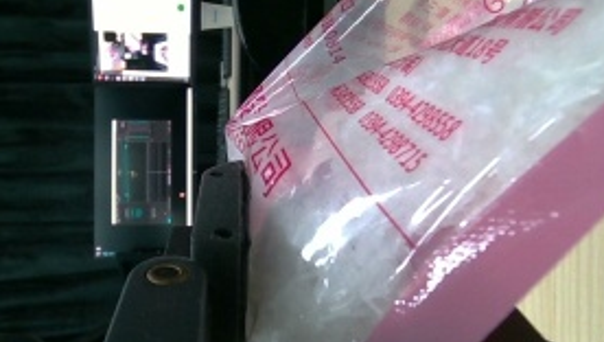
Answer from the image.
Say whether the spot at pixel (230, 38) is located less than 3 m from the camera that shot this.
Yep
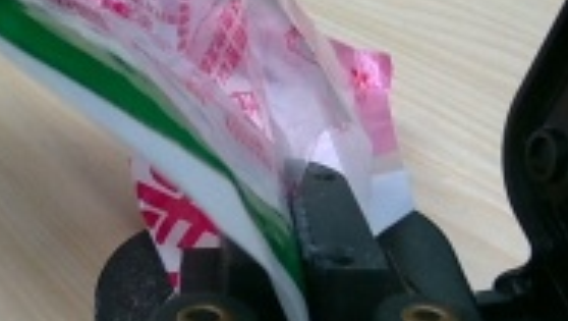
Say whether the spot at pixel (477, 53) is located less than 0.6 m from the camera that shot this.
Yep
